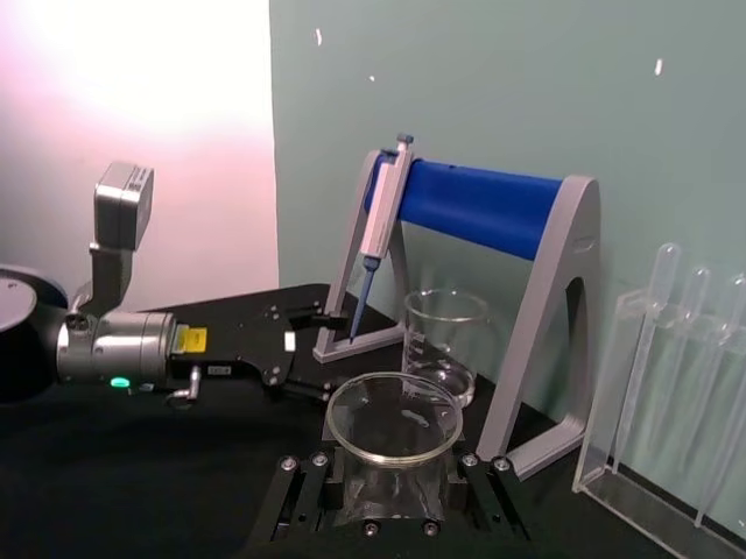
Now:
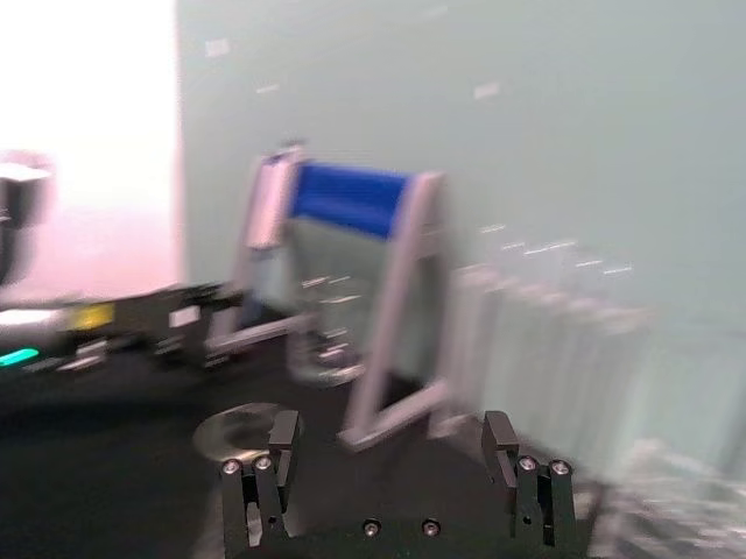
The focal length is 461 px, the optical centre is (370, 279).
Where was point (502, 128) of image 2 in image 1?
[687, 115]
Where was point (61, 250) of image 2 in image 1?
[173, 245]
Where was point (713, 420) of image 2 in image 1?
out of view
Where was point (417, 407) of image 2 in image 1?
[547, 450]
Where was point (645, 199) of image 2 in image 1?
out of view
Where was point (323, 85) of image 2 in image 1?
[442, 70]
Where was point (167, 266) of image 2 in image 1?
[269, 260]
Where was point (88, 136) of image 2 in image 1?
[199, 133]
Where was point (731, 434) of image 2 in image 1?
out of view
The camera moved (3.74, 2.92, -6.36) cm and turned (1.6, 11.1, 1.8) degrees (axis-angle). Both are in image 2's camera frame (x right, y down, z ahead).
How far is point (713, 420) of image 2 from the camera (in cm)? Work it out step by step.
In image 1: out of view, so can't triangulate
Estimated depth: about 37.4 cm
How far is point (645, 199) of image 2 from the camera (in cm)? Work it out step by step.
In image 1: out of view, so can't triangulate
Estimated depth: about 38.6 cm
